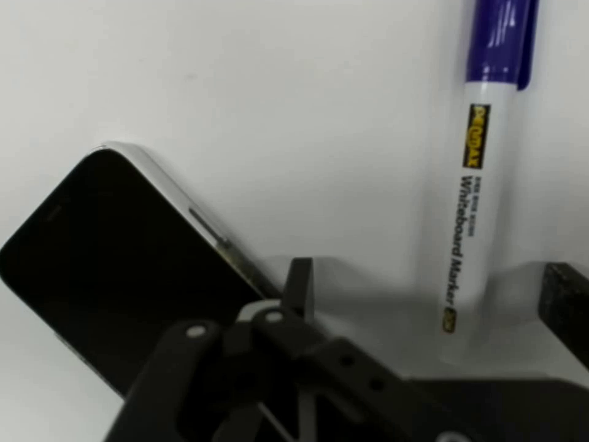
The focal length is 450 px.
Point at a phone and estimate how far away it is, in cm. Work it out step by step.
Position in the image: (129, 264)
Edges: (64, 342), (199, 207)
Span in pixels = sqrt((199 - 64)**2 + (342 - 207)**2) = 191 px
Physical span ~ 7.3 cm
Distance = focal length * physical span / span in pixels = 450 * 7.3 / 191 = 17.2 cm
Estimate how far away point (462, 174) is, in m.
0.145
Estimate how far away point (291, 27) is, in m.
0.147
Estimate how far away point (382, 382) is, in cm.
8.6
